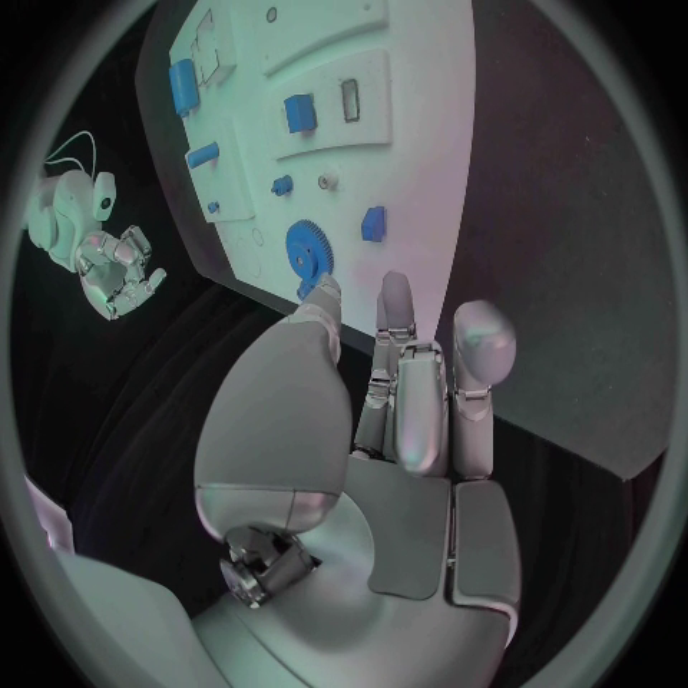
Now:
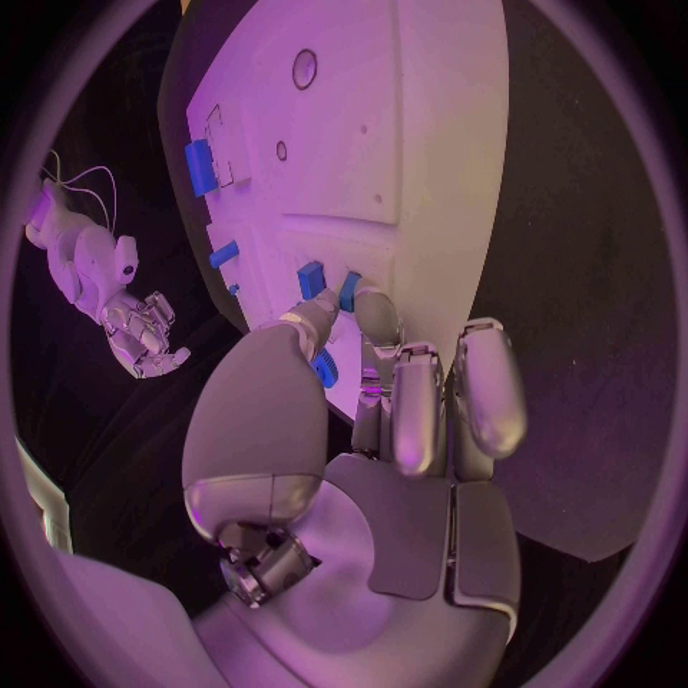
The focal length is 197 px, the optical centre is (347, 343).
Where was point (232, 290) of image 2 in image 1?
[212, 210]
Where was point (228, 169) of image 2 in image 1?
[215, 57]
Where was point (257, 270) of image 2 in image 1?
[238, 166]
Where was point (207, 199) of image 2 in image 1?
[185, 125]
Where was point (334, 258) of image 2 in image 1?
[325, 84]
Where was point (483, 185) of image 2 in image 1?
out of view
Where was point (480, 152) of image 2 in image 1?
out of view
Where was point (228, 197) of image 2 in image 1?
[209, 104]
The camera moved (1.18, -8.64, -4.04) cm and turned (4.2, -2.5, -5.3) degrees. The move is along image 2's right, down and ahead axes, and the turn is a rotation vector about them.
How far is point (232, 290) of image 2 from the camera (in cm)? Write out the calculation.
Same point in image 1: (212, 210)
Lens distortion: too large to triangulate
Depth by eye ≈ 27.7 cm
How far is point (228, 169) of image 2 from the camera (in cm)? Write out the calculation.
Same point in image 1: (215, 57)
Lens distortion: too large to triangulate
Depth by eye ≈ 13.7 cm
